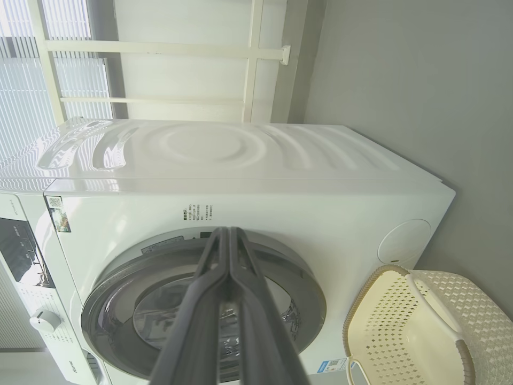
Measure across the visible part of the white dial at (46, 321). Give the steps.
Real size: about 5.5 cm
Opposite edges: (35, 312), (55, 329)
Size in the image = sqrt((55 - 35)^2 + (329 - 312)^2) = 26 px
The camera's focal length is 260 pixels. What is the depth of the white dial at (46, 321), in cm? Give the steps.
Depth = focal length * real size / size in the image = 260 * 5.5 / 26 = 55.0 cm
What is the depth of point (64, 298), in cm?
50.6
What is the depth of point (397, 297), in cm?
54.0
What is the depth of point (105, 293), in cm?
43.8
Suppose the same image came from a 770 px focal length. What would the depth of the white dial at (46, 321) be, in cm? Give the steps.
Depth = focal length * real size / size in the image = 770 * 5.5 / 26 = 162.9 cm
